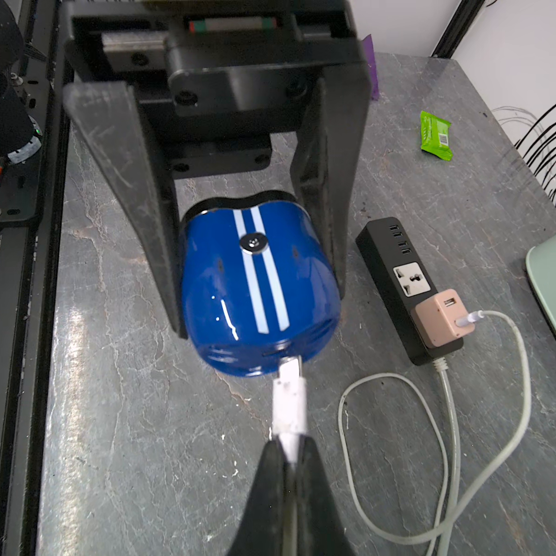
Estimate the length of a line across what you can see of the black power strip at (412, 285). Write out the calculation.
Real span ≈ 5.8 cm
Edges: (383, 300), (430, 277)
Apparent span = √((430 - 383)² + (300 - 277)²) = 52 px
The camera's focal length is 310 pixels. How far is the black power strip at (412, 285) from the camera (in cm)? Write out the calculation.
Depth = focal length × real span / apparent span = 310 × 5.8 / 52 = 34.6 cm
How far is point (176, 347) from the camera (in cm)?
29.0
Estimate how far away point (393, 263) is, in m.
0.350
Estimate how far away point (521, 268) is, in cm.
43.2
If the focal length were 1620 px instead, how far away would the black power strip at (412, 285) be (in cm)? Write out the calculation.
Depth = focal length × real span / apparent span = 1620 × 5.8 / 52 = 180.7 cm
